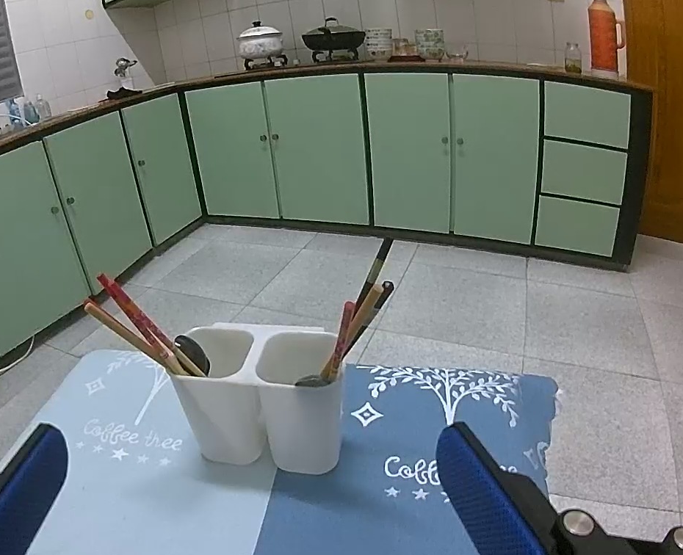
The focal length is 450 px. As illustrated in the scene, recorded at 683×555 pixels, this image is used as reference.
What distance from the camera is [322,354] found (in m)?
0.39

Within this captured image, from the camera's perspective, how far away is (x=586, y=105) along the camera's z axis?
57.02 inches

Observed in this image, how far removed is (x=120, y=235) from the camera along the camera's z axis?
5.801 ft

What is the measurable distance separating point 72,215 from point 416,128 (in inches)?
55.45

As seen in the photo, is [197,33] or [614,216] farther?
[197,33]

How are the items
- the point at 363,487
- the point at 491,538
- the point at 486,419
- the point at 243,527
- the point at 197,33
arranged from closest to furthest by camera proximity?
the point at 491,538 → the point at 243,527 → the point at 363,487 → the point at 486,419 → the point at 197,33

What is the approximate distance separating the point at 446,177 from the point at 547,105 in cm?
53.2

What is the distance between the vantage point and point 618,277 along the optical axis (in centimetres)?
167.7

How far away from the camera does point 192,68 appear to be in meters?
2.51

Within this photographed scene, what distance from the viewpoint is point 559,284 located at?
1650 mm

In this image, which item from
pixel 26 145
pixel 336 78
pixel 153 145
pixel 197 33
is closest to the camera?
pixel 26 145

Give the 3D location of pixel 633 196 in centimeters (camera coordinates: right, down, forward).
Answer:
(120.5, -33.6, 153.0)

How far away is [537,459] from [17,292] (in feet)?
5.36

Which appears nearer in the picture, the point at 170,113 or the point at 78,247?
the point at 78,247

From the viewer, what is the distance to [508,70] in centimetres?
150.7

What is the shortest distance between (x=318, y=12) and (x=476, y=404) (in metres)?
2.27

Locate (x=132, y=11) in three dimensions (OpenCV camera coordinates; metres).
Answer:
(-1.189, -1.682, 2.206)

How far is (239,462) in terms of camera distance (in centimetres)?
40.6

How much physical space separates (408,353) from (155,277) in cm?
115.9

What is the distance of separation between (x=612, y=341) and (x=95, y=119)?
2101mm

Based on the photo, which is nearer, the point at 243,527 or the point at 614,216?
the point at 243,527

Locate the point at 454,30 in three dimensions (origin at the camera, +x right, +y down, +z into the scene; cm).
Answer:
(61.2, -120.9, 194.7)

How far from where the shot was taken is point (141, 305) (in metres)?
1.66
